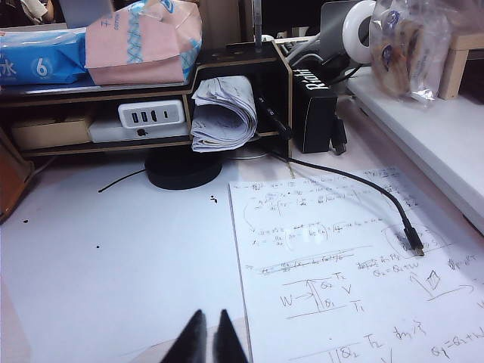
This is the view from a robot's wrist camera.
With respect to the gripper tips, the lateral displacement of the written sheet at (338, 290) is 8.1 cm right.
Distance from the claw tips to the blue pack is estimated at 41.6 cm.
Looking down the gripper's axis, the fingertips are behind the written sheet at (338, 290) by 13.1 cm.
